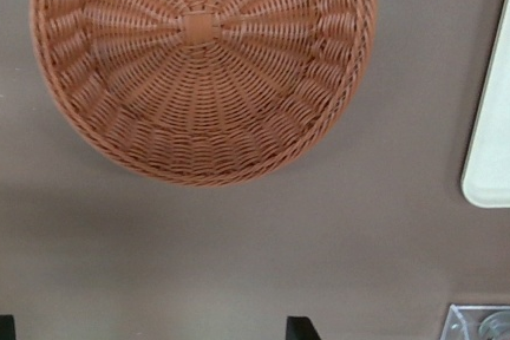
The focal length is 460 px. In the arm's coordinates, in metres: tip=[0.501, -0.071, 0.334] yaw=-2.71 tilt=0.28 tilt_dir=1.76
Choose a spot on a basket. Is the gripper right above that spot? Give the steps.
Basket: pixel (202, 15)
Where the gripper would land: (195, 92)
Error right in the picture ≈ 0.006 m
Error up in the picture ≈ 0.073 m
Picture right, in the arm's axes = (cos(yaw), sin(yaw)) = (cos(-2.71), sin(-2.71)) = (-0.908, -0.418)
Picture up, in the arm's axes = (-sin(yaw), cos(yaw)) = (0.418, -0.908)
Move = error right × picture right + error up × picture up = 0.006 × (-0.908, -0.418) + 0.073 × (0.418, -0.908) = (0.025, -0.069) m
Target = tip + move = (0.501, -0.071) + (0.025, -0.069) = (0.526, -0.140) m
Length of the move = √(0.025² + (-0.069)²) = 0.073 m
Lined up (within 0.02 m)? 0.073 ≥ 0.02, so no
